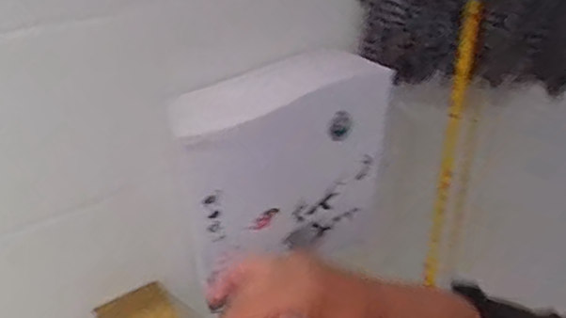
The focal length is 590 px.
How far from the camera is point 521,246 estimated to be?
1.342 meters

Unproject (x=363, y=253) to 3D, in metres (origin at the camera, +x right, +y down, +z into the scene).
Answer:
(0.162, 0.190, 1.178)

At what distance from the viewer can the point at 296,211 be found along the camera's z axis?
1057 mm

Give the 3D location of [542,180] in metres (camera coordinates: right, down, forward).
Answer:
(0.541, 0.044, 1.221)

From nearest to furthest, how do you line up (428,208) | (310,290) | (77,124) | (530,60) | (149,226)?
1. (310,290)
2. (77,124)
3. (149,226)
4. (530,60)
5. (428,208)

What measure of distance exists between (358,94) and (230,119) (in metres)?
0.230

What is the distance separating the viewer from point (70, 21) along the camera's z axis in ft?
2.621

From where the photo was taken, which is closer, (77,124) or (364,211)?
(77,124)

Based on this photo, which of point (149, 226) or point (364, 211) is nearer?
point (149, 226)

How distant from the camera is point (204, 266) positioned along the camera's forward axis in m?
1.018

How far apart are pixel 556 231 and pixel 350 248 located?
0.503 m

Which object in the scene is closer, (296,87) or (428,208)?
(296,87)

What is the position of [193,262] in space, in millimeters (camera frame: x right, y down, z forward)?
(-156, 178, 1016)

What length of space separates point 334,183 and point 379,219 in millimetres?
150

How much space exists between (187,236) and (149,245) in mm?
74

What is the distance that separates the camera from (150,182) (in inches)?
35.89

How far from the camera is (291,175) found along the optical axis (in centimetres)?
102.4

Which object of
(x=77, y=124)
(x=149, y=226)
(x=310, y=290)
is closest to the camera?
(x=310, y=290)

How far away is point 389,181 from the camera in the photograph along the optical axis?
1120mm

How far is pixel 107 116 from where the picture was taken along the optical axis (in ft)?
2.812

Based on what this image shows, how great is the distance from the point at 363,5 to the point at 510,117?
352 millimetres

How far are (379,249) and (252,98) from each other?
0.418 meters

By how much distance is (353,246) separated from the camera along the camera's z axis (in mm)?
1178
